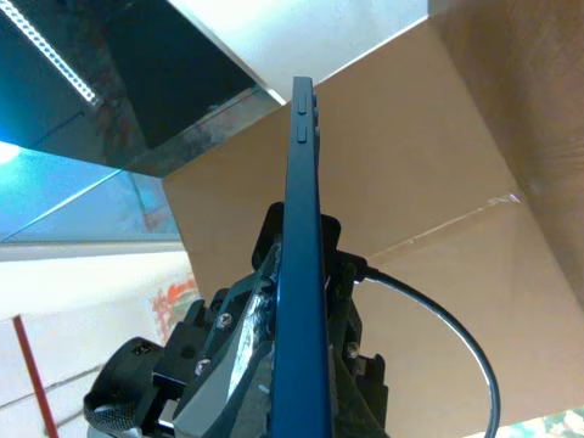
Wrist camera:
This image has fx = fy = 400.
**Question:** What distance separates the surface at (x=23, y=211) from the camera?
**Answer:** 44.4 in

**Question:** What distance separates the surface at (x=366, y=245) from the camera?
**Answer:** 33.3 in

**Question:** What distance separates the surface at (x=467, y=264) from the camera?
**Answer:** 30.5 in

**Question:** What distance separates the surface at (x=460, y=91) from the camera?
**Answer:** 31.0 in

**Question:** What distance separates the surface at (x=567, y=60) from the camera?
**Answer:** 15.2 in

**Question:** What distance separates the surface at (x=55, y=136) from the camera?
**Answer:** 33.8 in

